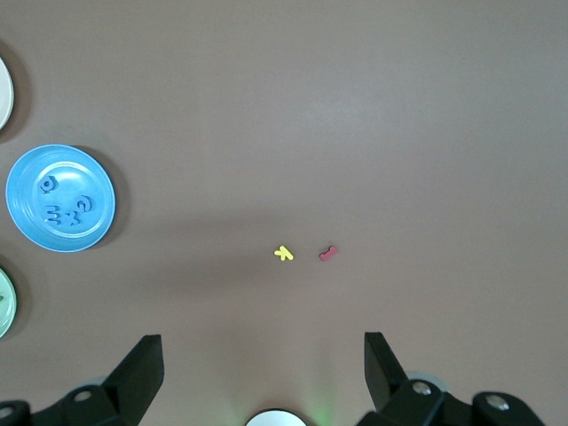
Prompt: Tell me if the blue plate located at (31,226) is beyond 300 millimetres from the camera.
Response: Yes.

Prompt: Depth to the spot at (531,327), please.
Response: 687 millimetres.

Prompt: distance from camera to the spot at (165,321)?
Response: 686 millimetres.

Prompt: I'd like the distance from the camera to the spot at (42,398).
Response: 717 millimetres.

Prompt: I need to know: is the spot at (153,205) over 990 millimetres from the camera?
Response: No.

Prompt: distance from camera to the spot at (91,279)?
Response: 672 millimetres.

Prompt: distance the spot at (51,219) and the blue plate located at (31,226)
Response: 35 millimetres.

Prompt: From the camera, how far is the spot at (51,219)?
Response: 643 millimetres.

